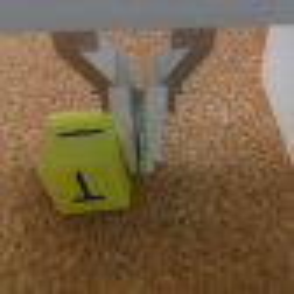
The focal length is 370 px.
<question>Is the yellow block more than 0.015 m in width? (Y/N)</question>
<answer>Y</answer>
